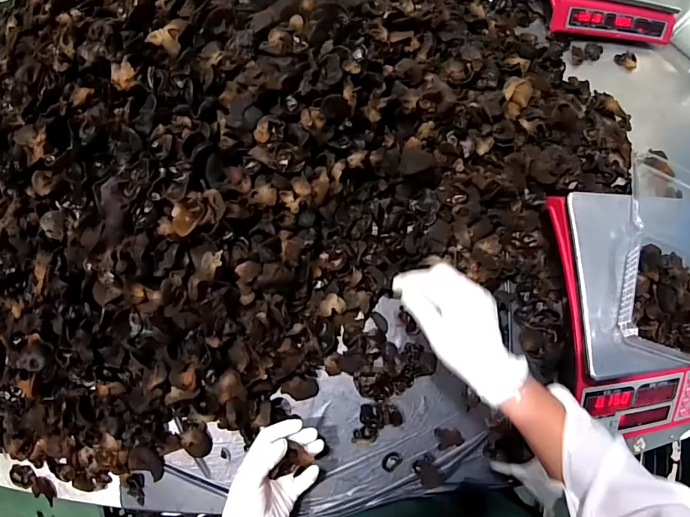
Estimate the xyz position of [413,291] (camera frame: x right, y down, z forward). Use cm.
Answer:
(6.5, 3.2, 44.3)

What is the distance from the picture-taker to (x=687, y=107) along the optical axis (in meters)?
0.692

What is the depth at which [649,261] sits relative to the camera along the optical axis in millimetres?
440

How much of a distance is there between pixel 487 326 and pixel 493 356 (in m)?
0.029

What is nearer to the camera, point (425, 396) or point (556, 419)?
point (556, 419)

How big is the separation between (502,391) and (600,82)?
1.950 feet

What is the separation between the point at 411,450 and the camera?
0.505m

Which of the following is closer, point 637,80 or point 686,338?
point 686,338

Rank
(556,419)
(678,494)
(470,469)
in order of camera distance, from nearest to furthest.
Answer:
(678,494)
(556,419)
(470,469)

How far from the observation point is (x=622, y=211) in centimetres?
48.3

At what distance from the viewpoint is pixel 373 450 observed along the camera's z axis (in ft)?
1.664

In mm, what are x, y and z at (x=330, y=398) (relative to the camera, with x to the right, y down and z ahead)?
(-20, 164, 529)

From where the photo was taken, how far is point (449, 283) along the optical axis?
0.430 m

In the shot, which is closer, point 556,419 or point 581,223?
point 556,419

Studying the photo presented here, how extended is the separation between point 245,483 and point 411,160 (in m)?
0.402

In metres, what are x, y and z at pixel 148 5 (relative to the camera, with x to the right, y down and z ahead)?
(-0.233, -0.279, 0.432)

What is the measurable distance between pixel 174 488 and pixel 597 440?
477mm

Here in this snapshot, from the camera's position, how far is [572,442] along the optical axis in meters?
0.348

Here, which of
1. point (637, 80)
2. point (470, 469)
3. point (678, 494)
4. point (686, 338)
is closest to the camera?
point (678, 494)

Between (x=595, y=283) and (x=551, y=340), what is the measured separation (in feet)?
0.362

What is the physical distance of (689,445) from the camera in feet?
1.991

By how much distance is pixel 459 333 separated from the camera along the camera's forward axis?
1.366 ft

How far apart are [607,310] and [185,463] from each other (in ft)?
1.720
